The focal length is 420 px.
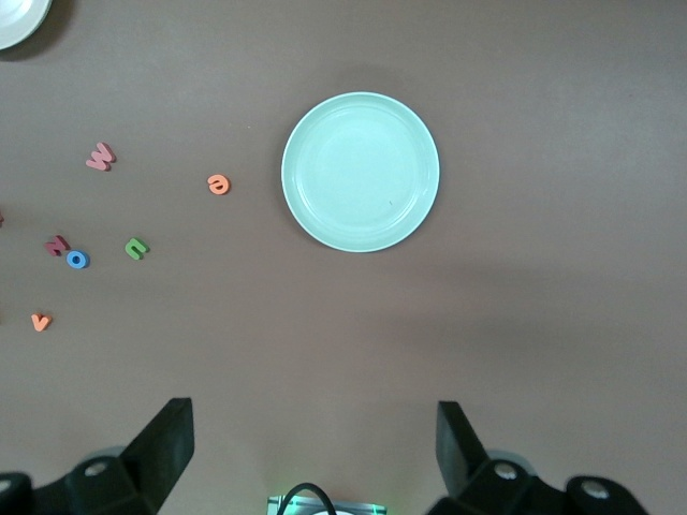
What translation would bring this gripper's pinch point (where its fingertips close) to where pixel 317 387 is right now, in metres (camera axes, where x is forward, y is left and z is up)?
(0.460, 0.033, -0.134)

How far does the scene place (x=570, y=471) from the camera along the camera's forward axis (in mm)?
663

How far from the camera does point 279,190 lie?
55.0 centimetres

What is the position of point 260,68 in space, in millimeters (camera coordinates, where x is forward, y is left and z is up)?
(512, 106, 237)

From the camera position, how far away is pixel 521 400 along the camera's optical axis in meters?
0.632

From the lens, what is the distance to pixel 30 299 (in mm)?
584

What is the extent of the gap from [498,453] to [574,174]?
1.439 feet

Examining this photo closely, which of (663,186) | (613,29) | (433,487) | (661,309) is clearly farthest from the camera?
(433,487)

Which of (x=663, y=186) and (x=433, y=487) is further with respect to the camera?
(x=433, y=487)

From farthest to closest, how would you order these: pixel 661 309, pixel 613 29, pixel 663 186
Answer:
pixel 661 309 → pixel 663 186 → pixel 613 29

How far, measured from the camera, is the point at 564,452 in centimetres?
65.5

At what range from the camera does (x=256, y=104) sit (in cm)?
52.3

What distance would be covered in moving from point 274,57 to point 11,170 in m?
0.375

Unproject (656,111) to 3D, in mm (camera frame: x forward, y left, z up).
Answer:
(530, -400, 191)

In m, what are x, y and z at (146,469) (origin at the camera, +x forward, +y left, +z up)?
(0.115, 0.056, -0.059)

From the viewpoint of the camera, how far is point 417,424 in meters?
0.641

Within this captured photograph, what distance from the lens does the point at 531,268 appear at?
581 mm

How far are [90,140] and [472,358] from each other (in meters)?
0.604

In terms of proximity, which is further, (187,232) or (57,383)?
(57,383)

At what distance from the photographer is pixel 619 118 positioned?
1.745 feet

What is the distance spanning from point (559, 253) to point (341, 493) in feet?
1.650

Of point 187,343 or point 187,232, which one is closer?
point 187,232

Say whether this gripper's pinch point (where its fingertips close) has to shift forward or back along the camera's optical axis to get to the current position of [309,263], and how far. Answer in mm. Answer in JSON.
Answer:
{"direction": "forward", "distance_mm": 412}

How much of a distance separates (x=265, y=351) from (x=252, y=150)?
0.934ft

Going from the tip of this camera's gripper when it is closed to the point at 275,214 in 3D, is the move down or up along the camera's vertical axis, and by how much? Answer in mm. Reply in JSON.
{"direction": "up", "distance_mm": 120}

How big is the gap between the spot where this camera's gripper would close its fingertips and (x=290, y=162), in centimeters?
40.6

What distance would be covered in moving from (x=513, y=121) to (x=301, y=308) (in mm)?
378
